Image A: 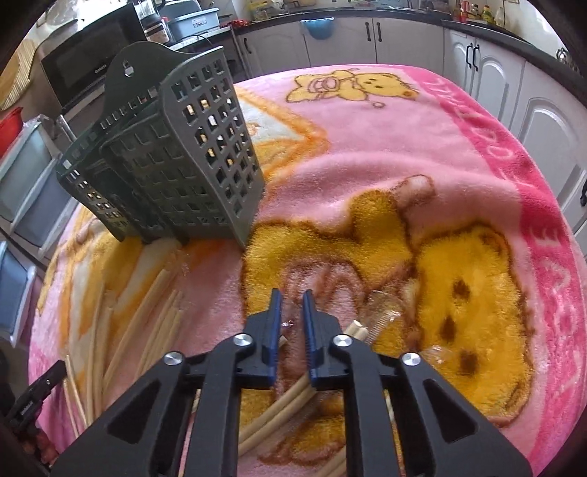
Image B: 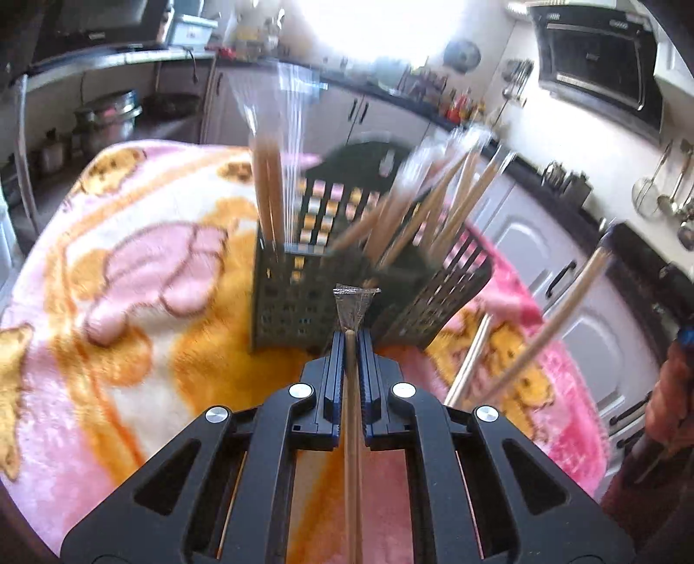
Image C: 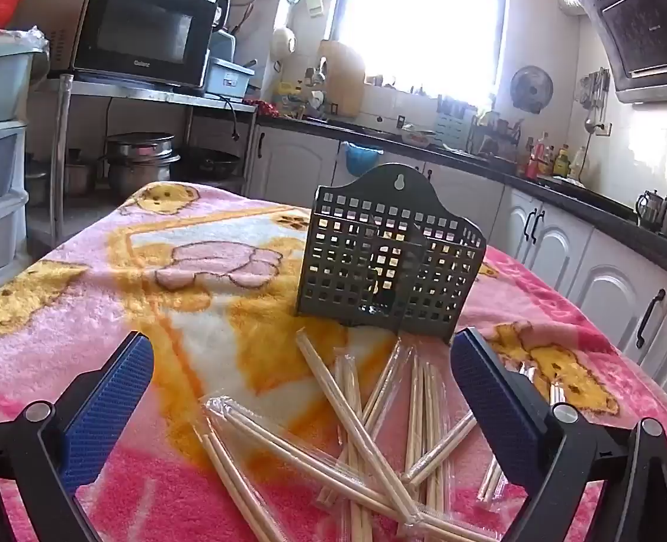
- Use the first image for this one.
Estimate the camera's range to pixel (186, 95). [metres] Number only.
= 0.082
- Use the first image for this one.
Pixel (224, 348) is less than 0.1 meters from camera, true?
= Yes
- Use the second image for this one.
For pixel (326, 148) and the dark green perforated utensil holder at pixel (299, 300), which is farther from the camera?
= pixel (326, 148)
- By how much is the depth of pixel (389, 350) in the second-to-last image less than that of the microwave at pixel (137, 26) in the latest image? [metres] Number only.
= 0.384
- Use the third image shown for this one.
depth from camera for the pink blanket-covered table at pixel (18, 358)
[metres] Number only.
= 0.192
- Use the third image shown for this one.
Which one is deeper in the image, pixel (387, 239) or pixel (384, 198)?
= pixel (384, 198)
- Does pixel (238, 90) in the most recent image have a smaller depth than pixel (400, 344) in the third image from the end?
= No
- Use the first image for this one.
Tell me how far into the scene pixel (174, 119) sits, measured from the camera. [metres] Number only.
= 0.078
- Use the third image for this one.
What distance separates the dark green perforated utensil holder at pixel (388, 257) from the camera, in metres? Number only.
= 0.353
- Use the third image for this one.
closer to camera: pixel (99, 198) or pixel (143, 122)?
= pixel (99, 198)
